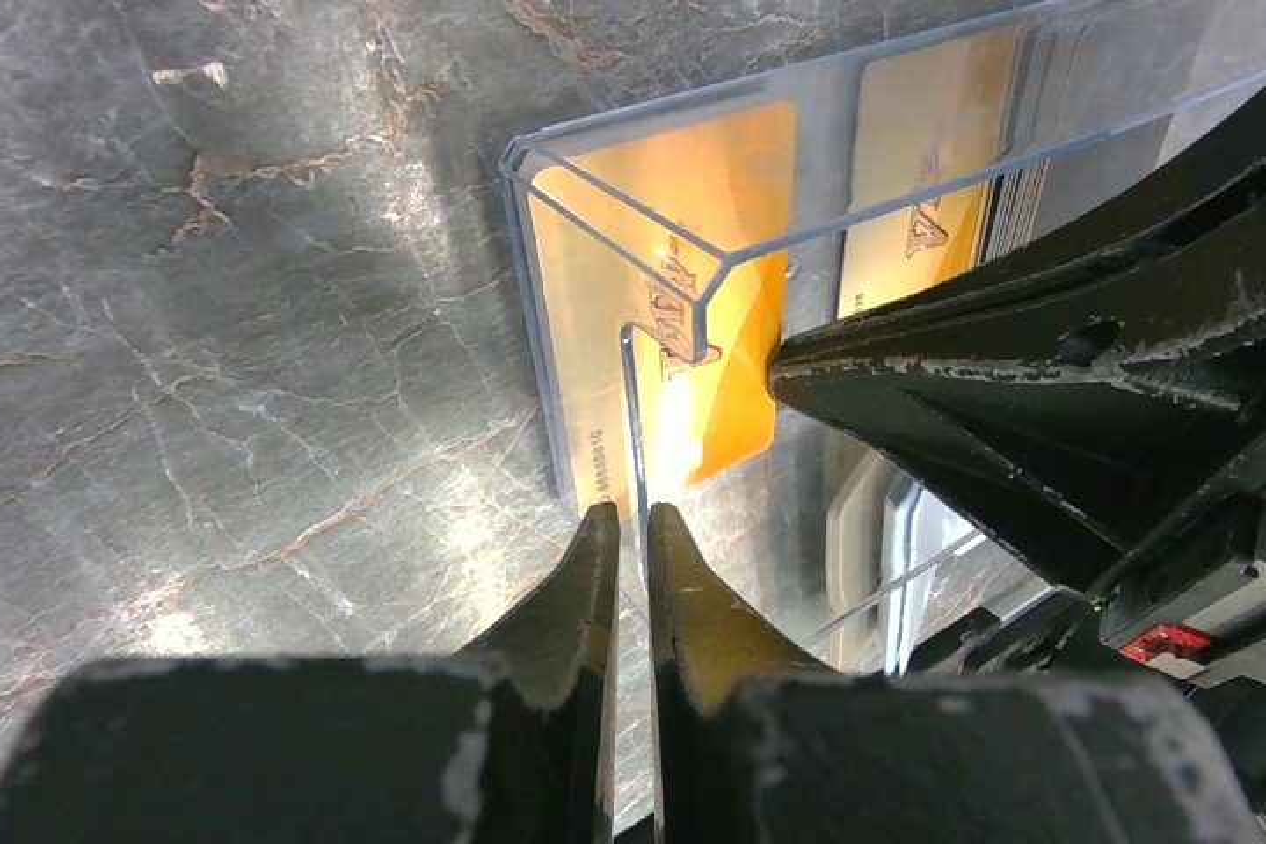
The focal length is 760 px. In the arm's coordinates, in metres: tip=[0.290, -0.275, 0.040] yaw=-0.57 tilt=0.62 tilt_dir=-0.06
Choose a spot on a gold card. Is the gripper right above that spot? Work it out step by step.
Gold card: pixel (707, 171)
Spot straight below the gripper: (557, 436)
Offset right in the picture ≈ 0.031 m
Offset up in the picture ≈ 0.057 m
Picture right, in the arm's axes = (cos(yaw), sin(yaw)) = (cos(-0.57), sin(-0.57)) = (0.842, -0.540)
Picture up, in the arm's axes = (-sin(yaw), cos(yaw)) = (0.540, 0.842)
Move = offset right × picture right + offset up × picture up = 0.031 × (0.842, -0.540) + 0.057 × (0.540, 0.842) = (0.057, 0.031) m
Target = tip + move = (0.290, -0.275) + (0.057, 0.031) = (0.347, -0.244) m
Length of the move = √(0.057² + 0.031²) = 0.065 m
Lined up (within 0.02 m)? 0.065 ≥ 0.02, so no
